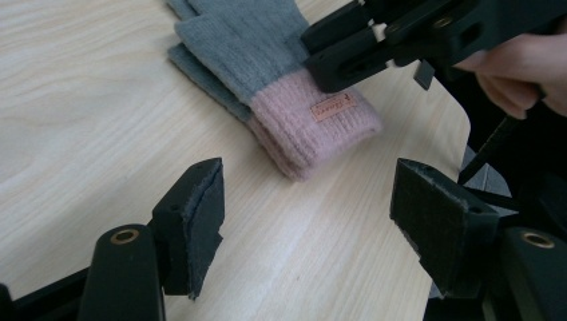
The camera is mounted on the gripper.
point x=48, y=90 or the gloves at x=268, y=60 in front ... point x=48, y=90
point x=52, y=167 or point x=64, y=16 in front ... point x=52, y=167
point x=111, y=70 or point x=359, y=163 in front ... point x=111, y=70
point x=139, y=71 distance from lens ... 0.17 m
